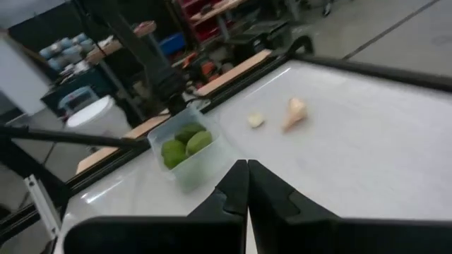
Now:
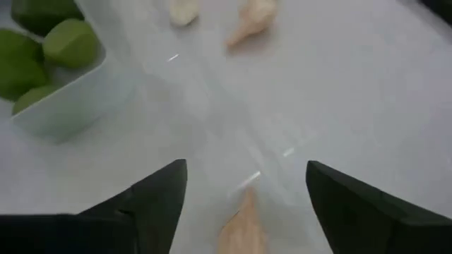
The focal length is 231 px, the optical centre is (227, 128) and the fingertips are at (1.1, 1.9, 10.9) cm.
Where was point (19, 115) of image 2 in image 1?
[173, 170]
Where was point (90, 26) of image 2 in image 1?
[209, 132]
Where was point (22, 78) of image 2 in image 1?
[177, 157]
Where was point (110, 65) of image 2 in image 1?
[221, 141]
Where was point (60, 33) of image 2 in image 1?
[195, 137]
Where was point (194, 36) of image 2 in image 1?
[263, 129]
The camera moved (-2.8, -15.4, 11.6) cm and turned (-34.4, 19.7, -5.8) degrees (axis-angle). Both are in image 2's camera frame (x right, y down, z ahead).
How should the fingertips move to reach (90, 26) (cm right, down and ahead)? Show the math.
Same point in image 1: (209, 132)
Lens distortion: small
Without the rotation = (209, 132) rotated by (34.4, -19.7, 5.8) degrees = (115, -42)
Parallax in y = -42 - 26 = -68 px
Pixels from centre = -42 - 128 = -170 px
Depth = (focal length · move down - pixels from centre · move ahead) / parallax = (231 · (-15.4) - (-170) · 11.6) / (-68) = (-3557.4 - (-1972)) / (-68) = -1585.4 / (-68) = 23.3 cm
Right of the camera ≈ -14.0 cm
Down from the camera ≈ -10.5 cm
From the fingertips = (right, down, depth) - fingertips = (-14.0, -10.5, 23.3) - (1.1, 1.9, 10.9) = (-15.1, -12.4, 12.4) cm
Would the fingertips close on that exact spot? no
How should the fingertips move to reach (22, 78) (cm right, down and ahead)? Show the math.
Same point in image 1: (177, 157)
Lens distortion: small
Without the rotation = (177, 157) rotated by (34.4, -19.7, 5.8) degrees = (71, -13)
Parallax in y = -13 - 78 = -91 px
Pixels from centre = -13 - 128 = -141 px
Depth = (focal length · move down - pixels from centre · move ahead) / parallax = (231 · (-15.4) - (-141) · 11.6) / (-91) = (-3557.4 - (-1635.6)) / (-91) = -1921.8 / (-91) = 21.1 cm
Right of the camera ≈ -19.0 cm
Down from the camera ≈ -4.6 cm
From the fingertips = (right, down, depth) - fingertips = (-19.0, -4.6, 21.1) - (1.1, 1.9, 10.9) = (-20.1, -6.5, 10.2) cm
Would the fingertips close on that exact spot? no
